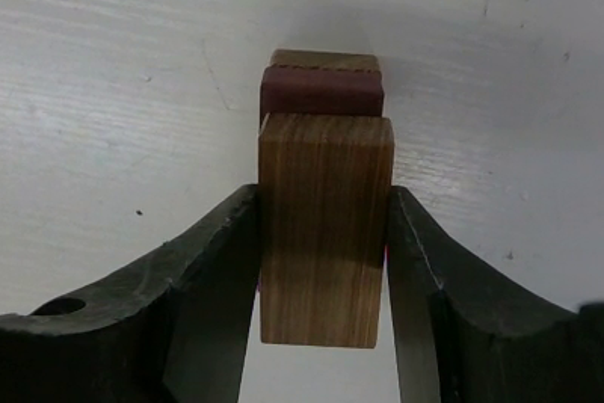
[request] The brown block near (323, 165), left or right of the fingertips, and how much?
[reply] 0.1 cm to the right
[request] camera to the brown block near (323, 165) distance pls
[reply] Approx. 13.5 cm
